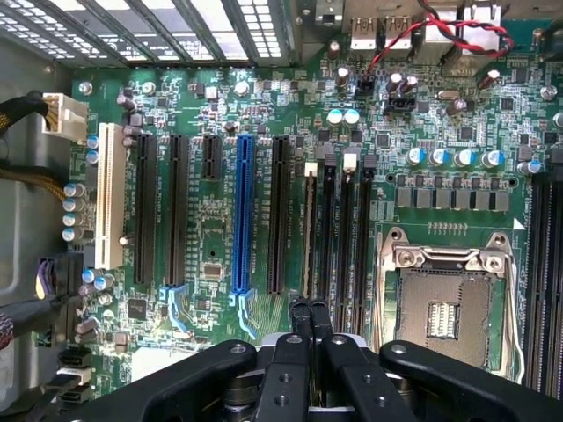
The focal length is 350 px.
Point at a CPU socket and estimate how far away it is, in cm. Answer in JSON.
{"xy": [449, 303], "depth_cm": 19.3}
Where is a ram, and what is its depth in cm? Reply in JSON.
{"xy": [310, 231], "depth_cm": 19.8}
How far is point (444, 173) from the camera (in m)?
0.194
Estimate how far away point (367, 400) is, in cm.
7.5
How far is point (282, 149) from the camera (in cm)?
19.7
